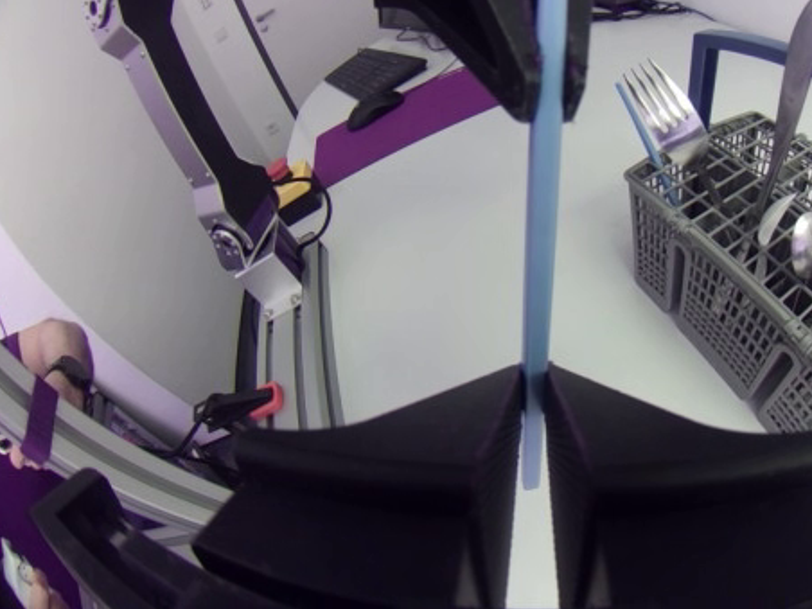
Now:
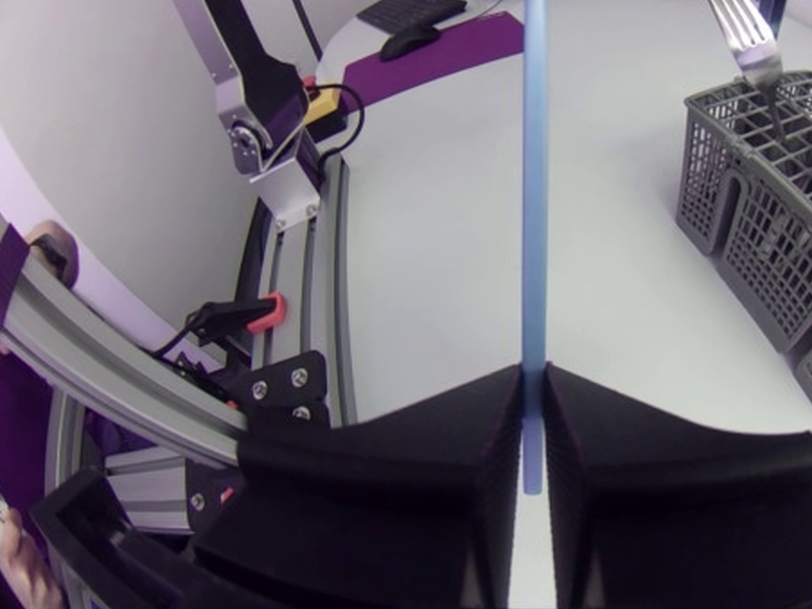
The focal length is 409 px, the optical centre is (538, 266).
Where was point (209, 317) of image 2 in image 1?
[215, 407]
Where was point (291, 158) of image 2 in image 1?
[271, 253]
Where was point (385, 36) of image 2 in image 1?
[352, 103]
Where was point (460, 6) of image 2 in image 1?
[421, 64]
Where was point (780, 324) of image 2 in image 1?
[738, 375]
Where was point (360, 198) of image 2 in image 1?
[340, 280]
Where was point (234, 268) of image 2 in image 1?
[232, 333]
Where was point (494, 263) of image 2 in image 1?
[467, 339]
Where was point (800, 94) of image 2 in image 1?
[745, 142]
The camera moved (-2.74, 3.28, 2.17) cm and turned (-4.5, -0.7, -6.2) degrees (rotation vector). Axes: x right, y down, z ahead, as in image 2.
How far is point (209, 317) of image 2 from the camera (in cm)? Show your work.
Same point in image 1: (215, 407)
Lens distortion: too large to triangulate
Depth ≈ 25.6 cm
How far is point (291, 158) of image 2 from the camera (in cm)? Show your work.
Same point in image 1: (271, 253)
Lens distortion: too large to triangulate
Depth ≈ 32.4 cm
